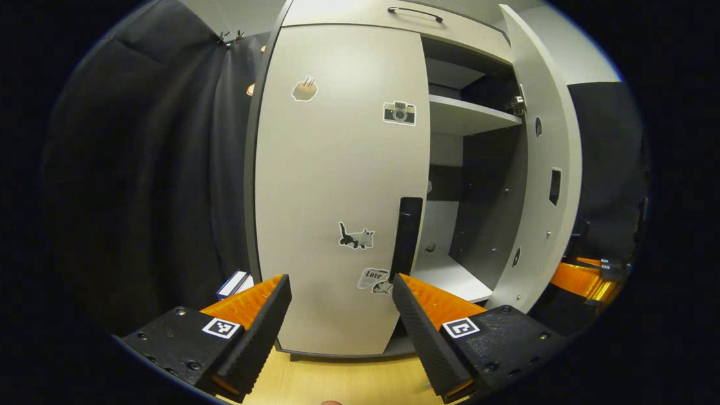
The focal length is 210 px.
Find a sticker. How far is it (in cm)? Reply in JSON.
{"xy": [355, 240], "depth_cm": 26.2}
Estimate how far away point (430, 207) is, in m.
0.55
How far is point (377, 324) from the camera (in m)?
0.29
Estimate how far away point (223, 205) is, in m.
0.58
